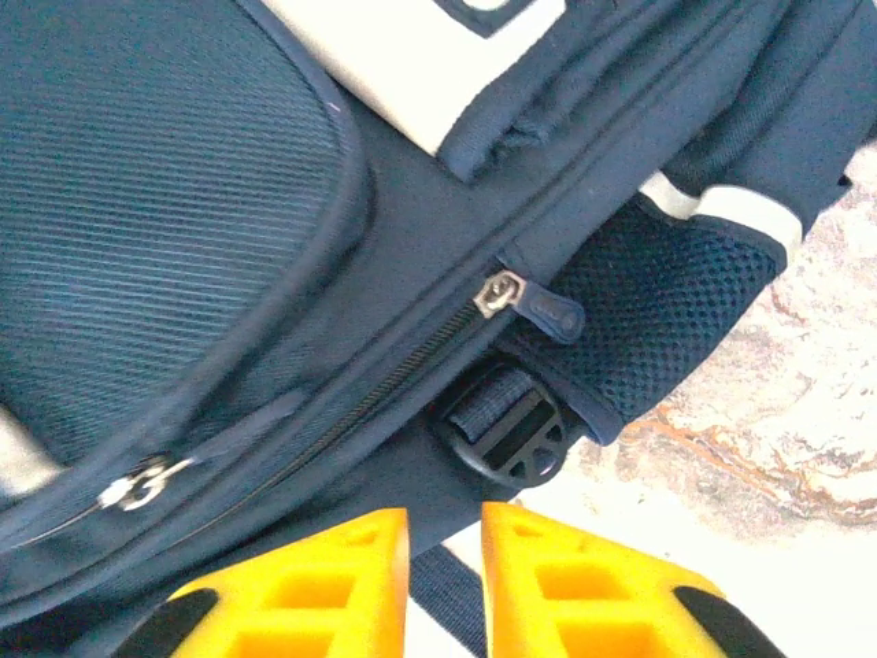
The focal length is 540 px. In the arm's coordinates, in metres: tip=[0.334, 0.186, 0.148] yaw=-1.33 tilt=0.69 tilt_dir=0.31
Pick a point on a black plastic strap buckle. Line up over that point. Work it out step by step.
Black plastic strap buckle: pixel (506, 442)
Going straight down, the gripper lands at: (459, 502)
Gap right in the image ~ 0.013 m
Gap up in the image ~ 0.016 m
Image right, in the arm's axes = (cos(yaw), sin(yaw)) = (cos(-1.33), sin(-1.33)) = (0.238, -0.971)
Image up, in the arm's axes = (-sin(yaw), cos(yaw)) = (0.971, 0.238)
Move = gap right * image right + gap up * image up = 0.013 * (0.238, -0.971) + 0.016 * (0.971, 0.238) = (0.019, -0.009) m
Target = tip + move = (0.334, 0.186) + (0.019, -0.009) = (0.353, 0.177) m
Distance to move = sqrt(0.019**2 + (-0.009)**2) = 0.021 m
Lined up before moving (within 0.02 m)? 0.021 >= 0.02, so no
